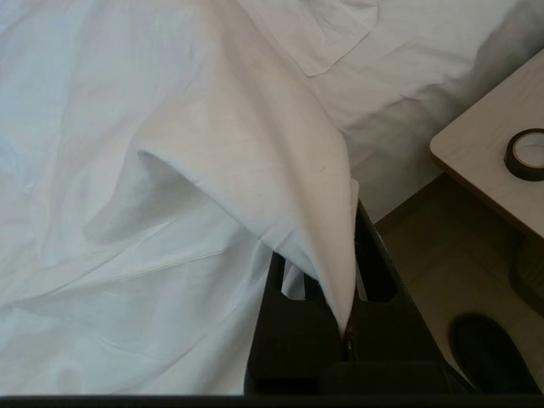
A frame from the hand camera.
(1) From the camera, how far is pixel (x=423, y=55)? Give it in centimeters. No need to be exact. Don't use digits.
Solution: Forty-three centimetres.
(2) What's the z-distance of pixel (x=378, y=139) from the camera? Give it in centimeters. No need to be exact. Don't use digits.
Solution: Forty-six centimetres.
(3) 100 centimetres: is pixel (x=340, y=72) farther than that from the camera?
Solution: No.
